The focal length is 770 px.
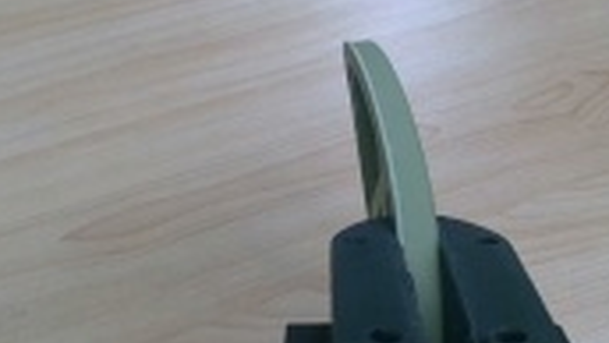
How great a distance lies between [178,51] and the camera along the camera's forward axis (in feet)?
1.16

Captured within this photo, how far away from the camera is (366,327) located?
81 mm

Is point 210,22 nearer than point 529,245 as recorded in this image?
No

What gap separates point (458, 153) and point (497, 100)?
4.0 centimetres

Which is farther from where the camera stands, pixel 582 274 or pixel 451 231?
pixel 582 274

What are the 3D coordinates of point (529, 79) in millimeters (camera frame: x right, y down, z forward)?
(104, -42, 355)

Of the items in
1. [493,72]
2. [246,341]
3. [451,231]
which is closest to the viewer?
[451,231]

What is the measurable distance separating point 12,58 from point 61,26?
0.03 meters

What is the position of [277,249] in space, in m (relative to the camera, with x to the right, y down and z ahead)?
(-0.009, 0.029, 0.282)

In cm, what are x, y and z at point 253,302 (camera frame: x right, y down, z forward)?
(-1.8, 4.6, 26.6)

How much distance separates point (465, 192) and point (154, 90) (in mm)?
139

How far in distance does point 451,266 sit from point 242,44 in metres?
0.28

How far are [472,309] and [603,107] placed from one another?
289 mm

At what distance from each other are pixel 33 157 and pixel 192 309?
0.10m

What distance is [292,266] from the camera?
0.909 feet

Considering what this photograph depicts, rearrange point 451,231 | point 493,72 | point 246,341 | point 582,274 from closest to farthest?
1. point 451,231
2. point 246,341
3. point 582,274
4. point 493,72

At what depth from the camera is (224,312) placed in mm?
263

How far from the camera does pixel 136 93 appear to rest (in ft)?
1.09

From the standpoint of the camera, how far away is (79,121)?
0.32 metres

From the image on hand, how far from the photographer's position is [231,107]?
0.33 m

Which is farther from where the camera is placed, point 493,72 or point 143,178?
point 493,72

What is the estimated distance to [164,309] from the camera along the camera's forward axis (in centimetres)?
26.2

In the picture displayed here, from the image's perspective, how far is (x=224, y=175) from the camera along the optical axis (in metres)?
0.30
